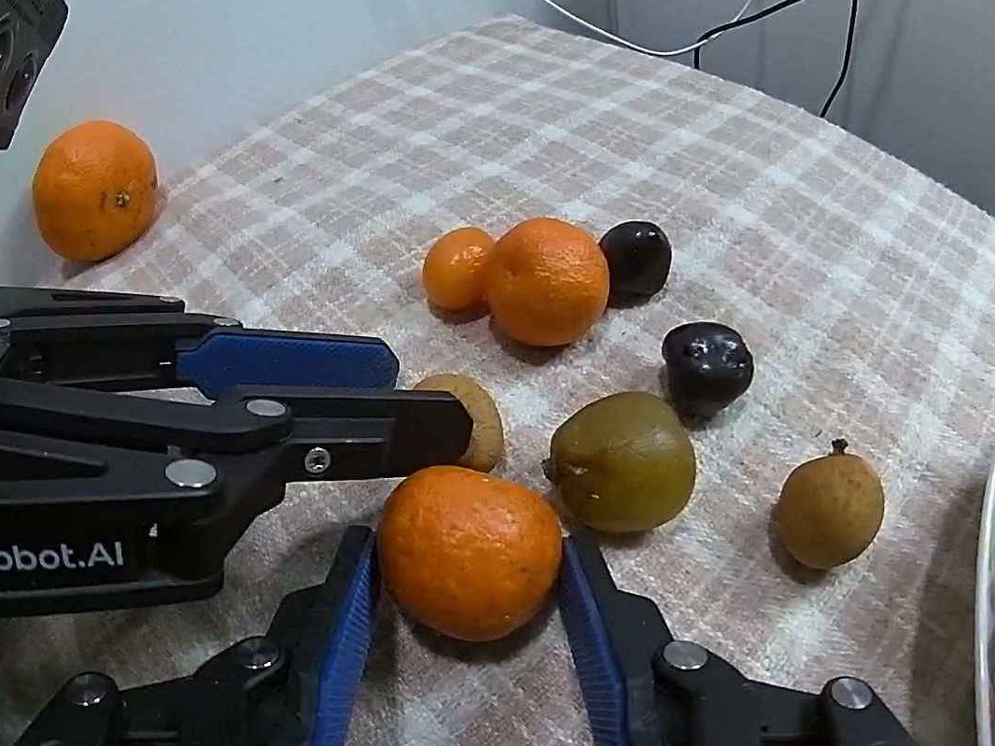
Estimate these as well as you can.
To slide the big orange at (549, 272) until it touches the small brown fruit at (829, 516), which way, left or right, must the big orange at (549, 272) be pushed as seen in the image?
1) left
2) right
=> 2)
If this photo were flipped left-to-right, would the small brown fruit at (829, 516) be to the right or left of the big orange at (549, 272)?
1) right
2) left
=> 2)
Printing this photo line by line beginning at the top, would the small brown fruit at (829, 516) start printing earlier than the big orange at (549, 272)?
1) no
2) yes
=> 1)
